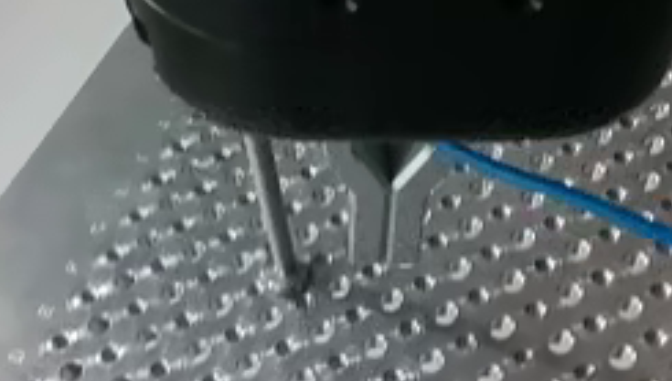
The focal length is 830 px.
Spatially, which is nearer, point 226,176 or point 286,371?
point 286,371

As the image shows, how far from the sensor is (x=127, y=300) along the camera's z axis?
313 mm

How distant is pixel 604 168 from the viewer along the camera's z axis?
0.336 m

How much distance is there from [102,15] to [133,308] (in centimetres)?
129.7

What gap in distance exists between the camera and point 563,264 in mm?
308

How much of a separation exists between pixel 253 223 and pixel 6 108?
1.179 meters

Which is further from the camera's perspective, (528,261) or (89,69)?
(89,69)

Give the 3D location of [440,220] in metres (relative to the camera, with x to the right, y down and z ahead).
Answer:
(0.041, 0.012, 0.325)

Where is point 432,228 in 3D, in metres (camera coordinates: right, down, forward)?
(0.037, 0.015, 0.323)

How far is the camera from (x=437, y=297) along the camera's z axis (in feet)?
0.996

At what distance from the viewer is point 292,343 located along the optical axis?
11.67 inches

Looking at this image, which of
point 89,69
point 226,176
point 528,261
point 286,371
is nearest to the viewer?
point 286,371

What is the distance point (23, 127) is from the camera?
1354 mm

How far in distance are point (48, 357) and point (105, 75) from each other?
0.151m

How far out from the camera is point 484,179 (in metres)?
0.338

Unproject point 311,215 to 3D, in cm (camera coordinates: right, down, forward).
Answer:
(-1.0, 1.0, 33.3)

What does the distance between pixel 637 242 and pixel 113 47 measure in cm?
25.8

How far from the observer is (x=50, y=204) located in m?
0.347

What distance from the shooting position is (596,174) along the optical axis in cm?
33.7

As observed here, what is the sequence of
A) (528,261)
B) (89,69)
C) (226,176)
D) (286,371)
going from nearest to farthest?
(286,371) → (528,261) → (226,176) → (89,69)

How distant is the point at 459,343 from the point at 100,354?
0.129 meters

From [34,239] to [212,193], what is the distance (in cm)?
7.4
